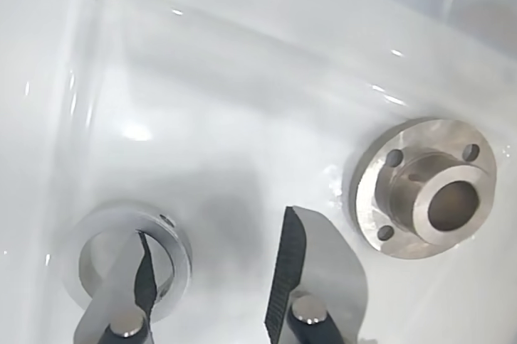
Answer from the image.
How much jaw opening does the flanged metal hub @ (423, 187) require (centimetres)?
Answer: Around 6.0 cm
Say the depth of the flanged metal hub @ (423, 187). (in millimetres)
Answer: Around 131 mm
